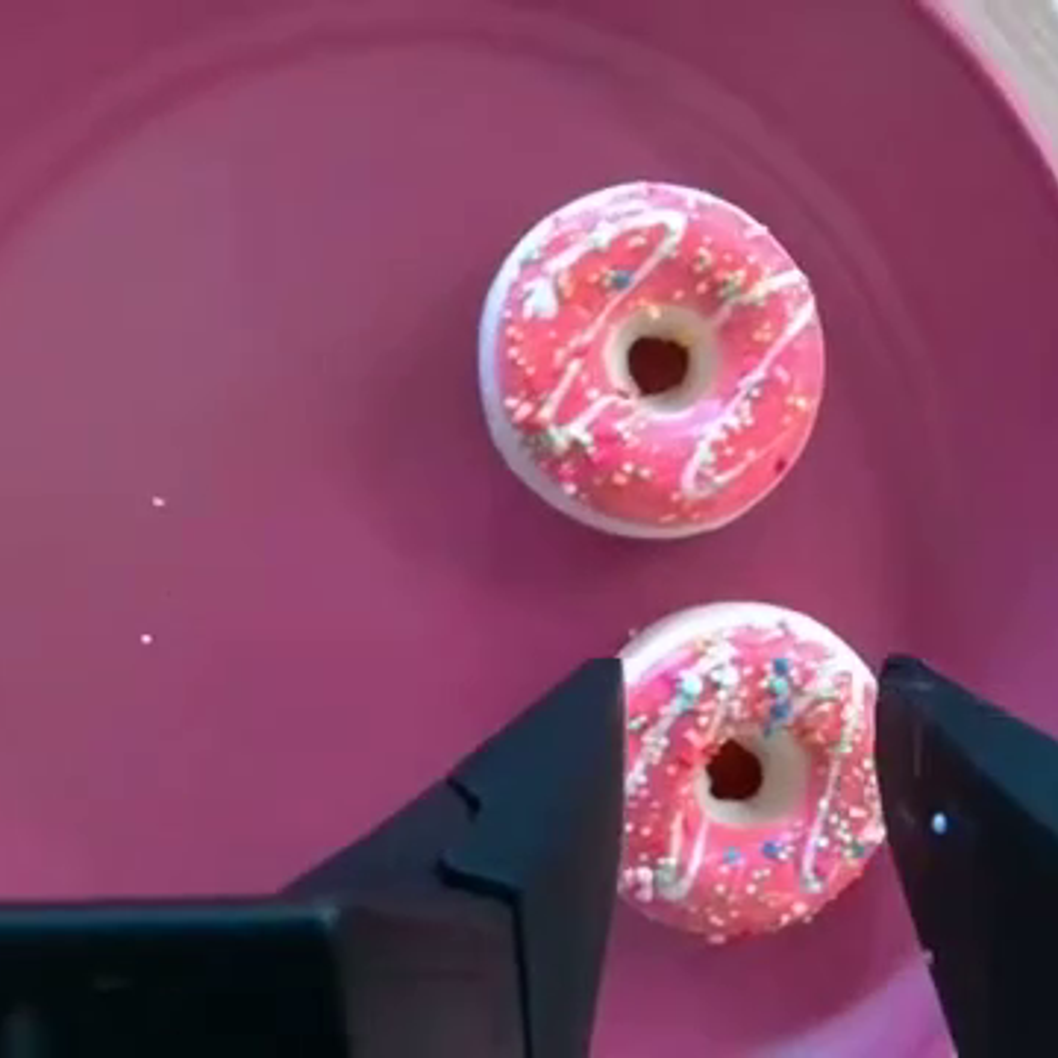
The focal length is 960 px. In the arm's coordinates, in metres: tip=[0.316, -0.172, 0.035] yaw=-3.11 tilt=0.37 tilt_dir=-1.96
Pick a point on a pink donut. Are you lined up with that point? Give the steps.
Pink donut: at (736, 771)
Where the gripper would land: (709, 660)
Gap right in the image ≈ 0.005 m
Gap up in the image ≈ -0.017 m
Image right, in the arm's axes = (cos(yaw), sin(yaw)) = (cos(-3.11), sin(-3.11)) = (-1.000, -0.032)
Image up, in the arm's axes = (-sin(yaw), cos(yaw)) = (0.032, -1.000)
Move = gap right × image right + gap up × image up = 0.005 × (-1.000, -0.032) + (-0.017) × (0.032, -1.000) = (-0.006, 0.017) m
Target = tip + move = (0.316, -0.172) + (-0.006, 0.017) = (0.310, -0.155) m
Distance to move = √((-0.006)² + 0.017²) = 0.018 m
Lined up (within 0.02 m)? 0.018 < 0.02, so yes
